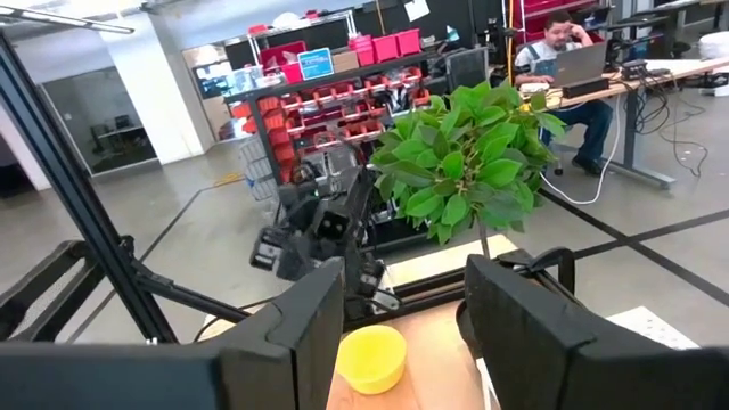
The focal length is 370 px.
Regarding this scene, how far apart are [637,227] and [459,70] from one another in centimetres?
147.0

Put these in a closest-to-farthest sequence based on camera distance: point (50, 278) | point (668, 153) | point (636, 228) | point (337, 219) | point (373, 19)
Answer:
1. point (337, 219)
2. point (50, 278)
3. point (636, 228)
4. point (668, 153)
5. point (373, 19)

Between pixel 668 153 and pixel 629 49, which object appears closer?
pixel 629 49

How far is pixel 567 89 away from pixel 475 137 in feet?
8.051

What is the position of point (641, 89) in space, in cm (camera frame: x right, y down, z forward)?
(173.3, -74.6, 230.0)

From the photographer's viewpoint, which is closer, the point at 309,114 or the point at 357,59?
the point at 357,59

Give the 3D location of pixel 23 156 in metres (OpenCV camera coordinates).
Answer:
(-4.533, -0.677, 4.824)

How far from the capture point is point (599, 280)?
6.177 feet

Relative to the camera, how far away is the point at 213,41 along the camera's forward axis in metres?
4.892

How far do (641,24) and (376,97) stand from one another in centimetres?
382.2

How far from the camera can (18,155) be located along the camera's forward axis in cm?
479.6

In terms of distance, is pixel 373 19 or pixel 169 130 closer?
pixel 373 19

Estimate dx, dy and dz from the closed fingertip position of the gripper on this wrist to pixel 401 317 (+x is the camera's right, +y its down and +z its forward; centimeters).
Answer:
(5.9, 20.0, 62.7)

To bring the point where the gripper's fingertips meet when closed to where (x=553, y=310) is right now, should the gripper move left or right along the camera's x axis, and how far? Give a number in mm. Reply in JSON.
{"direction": "right", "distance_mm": 25}

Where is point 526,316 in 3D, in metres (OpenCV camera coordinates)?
(0.031, 0.021, 0.071)

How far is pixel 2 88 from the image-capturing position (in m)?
0.490

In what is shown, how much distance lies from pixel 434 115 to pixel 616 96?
9.661 feet

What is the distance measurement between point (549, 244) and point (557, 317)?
2.450 metres

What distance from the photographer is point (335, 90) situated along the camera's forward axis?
231.8 cm

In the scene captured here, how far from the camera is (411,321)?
2.359 ft

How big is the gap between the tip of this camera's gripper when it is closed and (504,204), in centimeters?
28.5

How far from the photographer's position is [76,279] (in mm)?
785

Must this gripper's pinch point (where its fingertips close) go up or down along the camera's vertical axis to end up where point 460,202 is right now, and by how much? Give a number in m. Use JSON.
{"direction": "up", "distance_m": 0.024}

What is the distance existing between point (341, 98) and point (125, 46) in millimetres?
4238

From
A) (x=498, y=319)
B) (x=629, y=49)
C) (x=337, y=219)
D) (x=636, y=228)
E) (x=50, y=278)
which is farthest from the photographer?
(x=629, y=49)

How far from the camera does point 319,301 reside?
0.075m

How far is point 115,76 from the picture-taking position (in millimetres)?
5092
